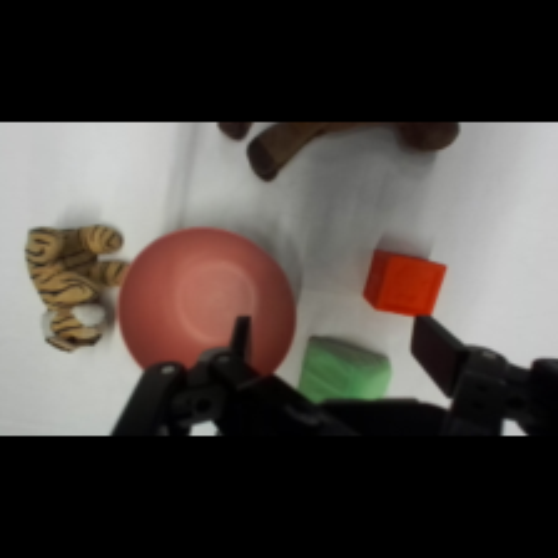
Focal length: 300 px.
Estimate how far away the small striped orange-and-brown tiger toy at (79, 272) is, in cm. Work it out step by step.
Actual span ≈ 12.2 cm
Opposite edges: (68, 229), (96, 340)
Span in the image = √((96 - 68)² + (340 - 229)²) = 114 px
Depth = focal length × actual span / span in the image = 300 × 12.2 / 114 = 32.1 cm
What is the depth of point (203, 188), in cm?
33.1
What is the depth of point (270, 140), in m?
0.273
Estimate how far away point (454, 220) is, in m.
0.332
